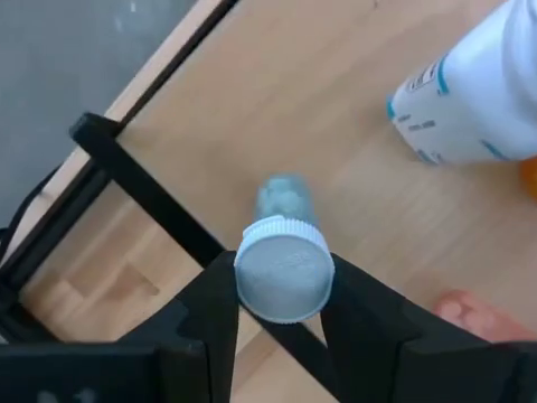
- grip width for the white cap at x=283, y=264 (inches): 1.0
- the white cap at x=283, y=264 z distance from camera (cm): 9.0
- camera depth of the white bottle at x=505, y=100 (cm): 8.1
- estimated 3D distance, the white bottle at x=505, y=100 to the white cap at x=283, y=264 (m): 0.063
